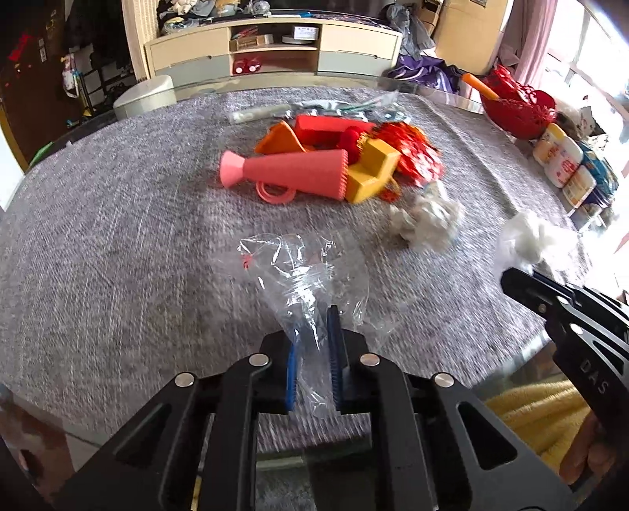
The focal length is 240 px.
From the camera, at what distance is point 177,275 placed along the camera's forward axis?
134 millimetres

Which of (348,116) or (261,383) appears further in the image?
(348,116)

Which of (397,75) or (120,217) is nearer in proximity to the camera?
(120,217)

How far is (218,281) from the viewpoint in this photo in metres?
0.135

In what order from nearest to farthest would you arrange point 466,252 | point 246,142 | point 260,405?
point 260,405
point 466,252
point 246,142

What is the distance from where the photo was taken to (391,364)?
0.239ft

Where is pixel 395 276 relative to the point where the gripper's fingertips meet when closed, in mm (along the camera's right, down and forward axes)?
(51, -20, 18)

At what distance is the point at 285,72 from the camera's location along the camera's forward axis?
1157mm

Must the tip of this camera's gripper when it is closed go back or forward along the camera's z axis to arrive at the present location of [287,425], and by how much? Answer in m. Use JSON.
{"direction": "back", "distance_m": 0.033}

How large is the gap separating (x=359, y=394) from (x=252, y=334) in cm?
7.4

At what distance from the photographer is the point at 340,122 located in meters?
0.196

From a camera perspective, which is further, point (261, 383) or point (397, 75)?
point (397, 75)

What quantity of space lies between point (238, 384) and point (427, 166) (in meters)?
0.208

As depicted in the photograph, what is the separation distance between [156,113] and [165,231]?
0.250 metres

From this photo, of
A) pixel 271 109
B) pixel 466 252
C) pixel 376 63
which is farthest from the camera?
pixel 376 63

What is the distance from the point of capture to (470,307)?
0.140 meters

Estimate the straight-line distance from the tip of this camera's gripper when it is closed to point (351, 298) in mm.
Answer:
24

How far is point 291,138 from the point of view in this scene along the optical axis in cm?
17.5

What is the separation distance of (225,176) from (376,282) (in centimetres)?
12.7

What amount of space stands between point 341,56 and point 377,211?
1.419m

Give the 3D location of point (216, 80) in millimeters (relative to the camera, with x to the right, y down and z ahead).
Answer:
(-567, -994, 1050)

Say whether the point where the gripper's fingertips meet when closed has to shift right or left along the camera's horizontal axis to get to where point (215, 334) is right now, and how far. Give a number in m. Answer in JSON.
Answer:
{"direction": "left", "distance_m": 0.054}

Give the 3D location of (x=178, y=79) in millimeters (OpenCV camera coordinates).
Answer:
(-785, -997, 951)

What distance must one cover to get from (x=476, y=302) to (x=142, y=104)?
1239 millimetres

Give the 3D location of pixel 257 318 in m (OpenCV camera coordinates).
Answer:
(-0.032, 0.036, 0.126)

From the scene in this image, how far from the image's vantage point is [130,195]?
0.548 feet

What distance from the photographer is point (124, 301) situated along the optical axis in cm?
12.0
